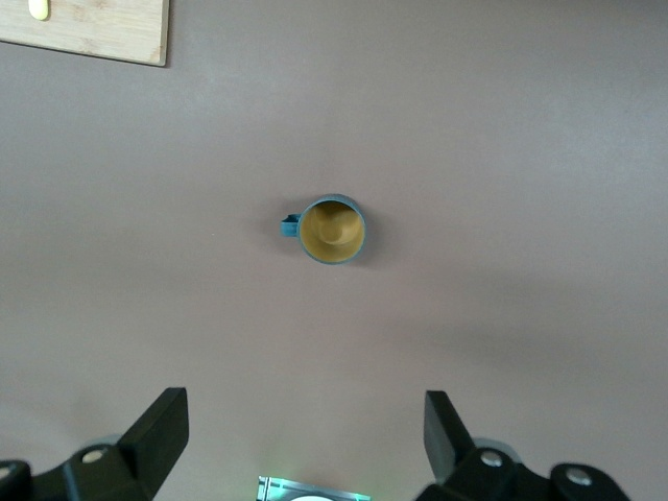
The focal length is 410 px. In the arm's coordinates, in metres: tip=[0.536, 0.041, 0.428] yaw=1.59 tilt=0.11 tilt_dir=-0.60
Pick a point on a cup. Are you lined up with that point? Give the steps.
Cup: at (331, 231)
Spot straight below the gripper: (345, 232)
Offset right in the image ~ -0.021 m
Offset up in the image ~ 0.001 m
Image right, in the arm's axes = (cos(yaw), sin(yaw)) = (cos(1.59), sin(1.59)) = (-0.019, 1.000)
Image up, in the arm's axes = (-sin(yaw), cos(yaw)) = (-1.000, -0.019)
Move = offset right * image right + offset up * image up = -0.021 * (-0.019, 1.000) + 0.001 * (-1.000, -0.019) = (-0.001, -0.021) m
Goal = tip + move = (0.536, 0.041) + (-0.001, -0.021) = (0.535, 0.020) m
Length of the move = sqrt((-0.001)**2 + (-0.021)**2) = 0.021 m
Lined up (within 0.02 m)? 0.021 >= 0.02, so no
